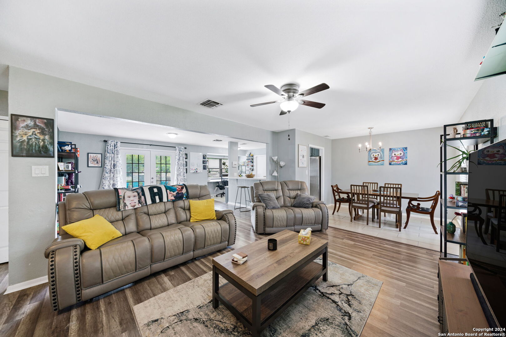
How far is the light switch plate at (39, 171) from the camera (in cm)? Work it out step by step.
Endpoints: (31, 171), (48, 170)
Physical size ≈ 20.0 cm
Size in pixels = √((48 − 31)² + (171 − 170)²) = 17 px
Focal length ≈ 190 px
Depth = focal length × physical size ÷ size in pixels = 190 × 20.0 ÷ 17 = 223.5 cm
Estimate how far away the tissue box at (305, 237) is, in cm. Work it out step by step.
Endpoints: (307, 228), (307, 245)
Physical size ≈ 19.8 cm
Size in pixels = 245 − 228 = 17 px
Depth = focal length × physical size ÷ size in pixels = 190 × 19.8 ÷ 17 = 221.3 cm
